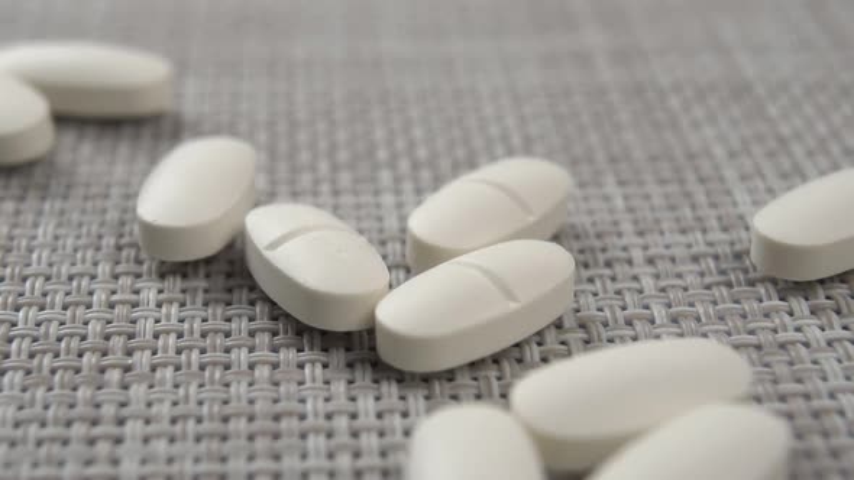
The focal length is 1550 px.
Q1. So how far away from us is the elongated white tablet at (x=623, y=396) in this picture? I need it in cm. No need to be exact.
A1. Approximately 11 centimeters

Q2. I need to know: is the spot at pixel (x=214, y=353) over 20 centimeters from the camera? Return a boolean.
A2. False

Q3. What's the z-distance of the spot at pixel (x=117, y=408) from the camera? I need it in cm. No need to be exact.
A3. Approximately 12 centimeters

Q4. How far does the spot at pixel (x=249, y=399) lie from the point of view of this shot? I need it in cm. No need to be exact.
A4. Approximately 12 centimeters

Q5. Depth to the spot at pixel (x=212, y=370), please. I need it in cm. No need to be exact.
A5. Approximately 12 centimeters

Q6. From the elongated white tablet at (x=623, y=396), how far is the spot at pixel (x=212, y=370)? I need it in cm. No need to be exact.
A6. Approximately 3 centimeters

